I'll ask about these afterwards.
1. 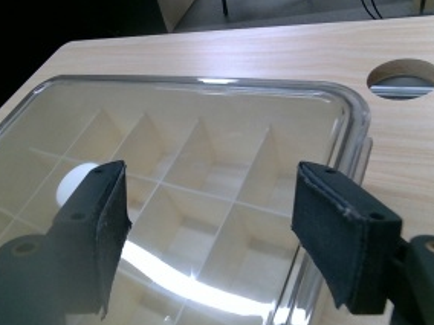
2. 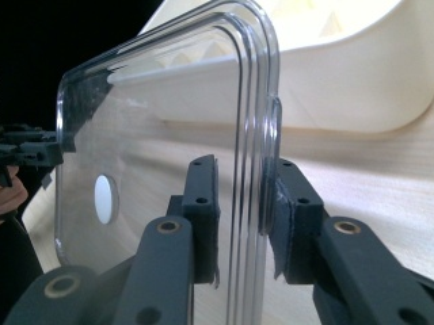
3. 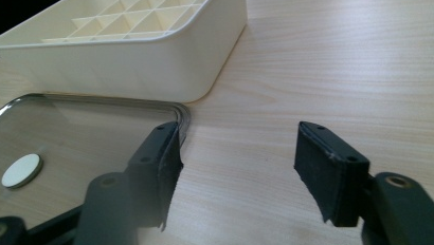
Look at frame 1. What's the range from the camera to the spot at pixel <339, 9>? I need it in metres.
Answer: 1.456 m.
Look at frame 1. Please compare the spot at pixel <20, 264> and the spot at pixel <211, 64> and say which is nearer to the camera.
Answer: The spot at pixel <20, 264>.
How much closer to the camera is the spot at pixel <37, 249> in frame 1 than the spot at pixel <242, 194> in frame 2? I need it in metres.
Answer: 0.041 m.
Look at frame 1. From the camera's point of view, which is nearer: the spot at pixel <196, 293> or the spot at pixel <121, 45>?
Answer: The spot at pixel <196, 293>.
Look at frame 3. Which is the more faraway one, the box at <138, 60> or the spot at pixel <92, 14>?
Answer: The spot at pixel <92, 14>.
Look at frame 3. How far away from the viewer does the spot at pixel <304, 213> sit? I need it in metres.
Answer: 0.138 m.
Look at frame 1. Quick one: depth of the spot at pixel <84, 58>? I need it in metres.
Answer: 0.515 m.
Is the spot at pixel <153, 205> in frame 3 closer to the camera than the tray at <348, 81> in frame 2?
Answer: Yes.
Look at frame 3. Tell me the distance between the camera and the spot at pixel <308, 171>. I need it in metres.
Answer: 0.091 m.
